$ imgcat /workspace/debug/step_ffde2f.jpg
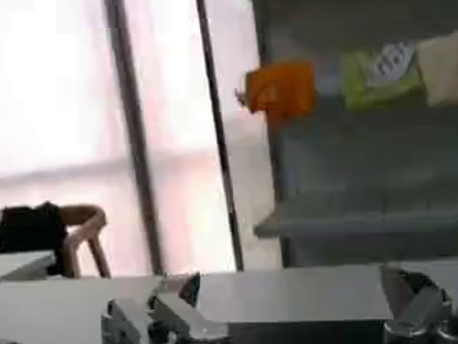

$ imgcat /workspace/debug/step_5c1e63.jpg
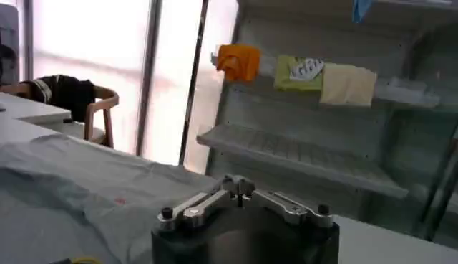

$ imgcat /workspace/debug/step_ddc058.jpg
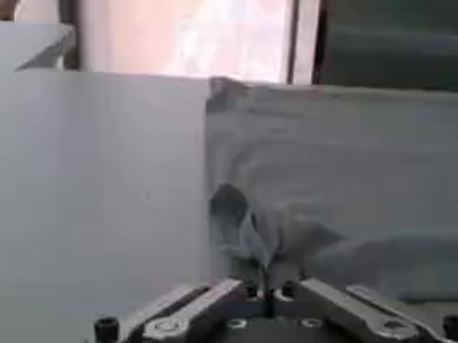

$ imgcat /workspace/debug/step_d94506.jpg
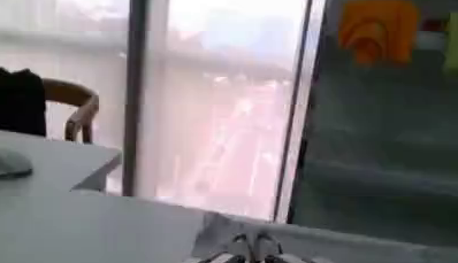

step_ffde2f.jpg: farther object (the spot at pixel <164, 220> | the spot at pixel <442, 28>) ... the spot at pixel <164, 220>
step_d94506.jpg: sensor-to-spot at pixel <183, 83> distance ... 1.65 m
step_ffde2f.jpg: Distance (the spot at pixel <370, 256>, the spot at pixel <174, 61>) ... 1.12 m
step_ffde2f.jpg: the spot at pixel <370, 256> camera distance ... 1.50 m
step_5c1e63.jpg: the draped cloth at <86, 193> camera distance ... 0.39 m
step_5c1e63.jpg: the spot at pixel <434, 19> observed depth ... 0.93 m
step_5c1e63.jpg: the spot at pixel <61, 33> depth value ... 1.96 m
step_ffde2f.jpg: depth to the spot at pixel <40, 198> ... 2.35 m
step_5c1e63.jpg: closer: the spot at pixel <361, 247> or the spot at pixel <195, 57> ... the spot at pixel <361, 247>
